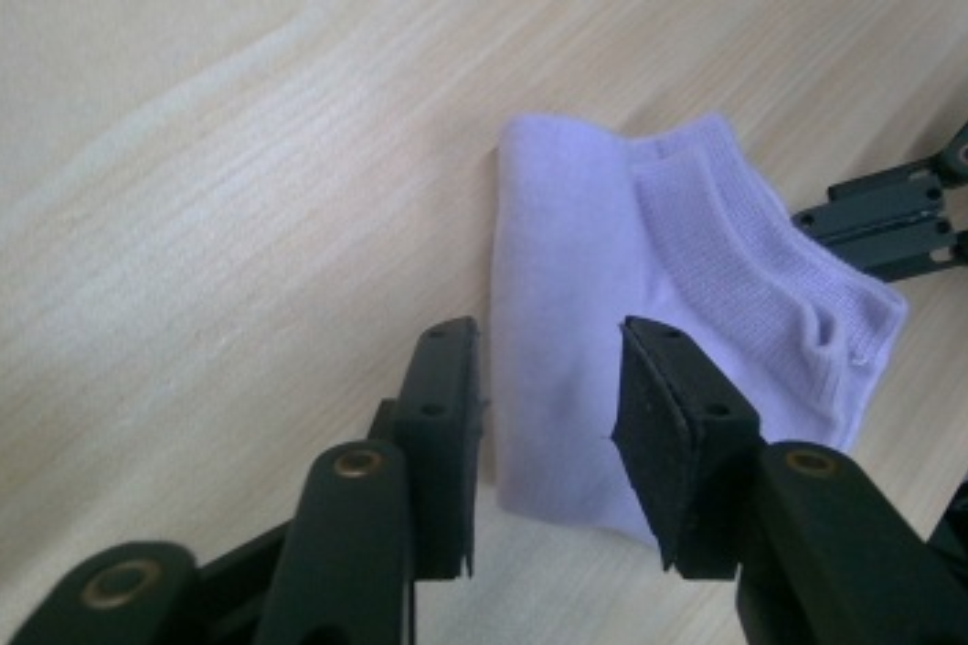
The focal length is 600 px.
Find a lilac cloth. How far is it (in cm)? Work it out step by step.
Position in the image: (645, 231)
Opposite edges: (492, 329), (898, 329)
Size in the image = 898 - 492 = 406 px
True size: about 9.1 cm
Depth = focal length * true size / size in the image = 600 * 9.1 / 406 = 13.4 cm
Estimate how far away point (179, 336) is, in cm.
11.6
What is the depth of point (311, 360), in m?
0.125
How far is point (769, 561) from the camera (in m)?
0.066
